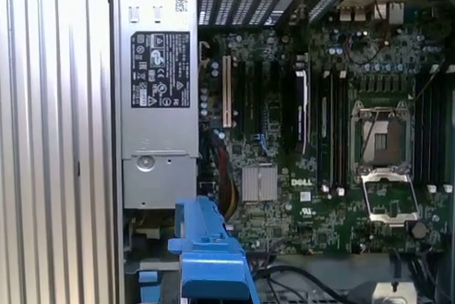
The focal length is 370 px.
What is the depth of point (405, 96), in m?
0.460
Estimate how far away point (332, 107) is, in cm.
45.2
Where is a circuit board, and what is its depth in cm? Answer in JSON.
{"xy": [309, 204], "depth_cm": 46.8}
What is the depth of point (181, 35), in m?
0.310
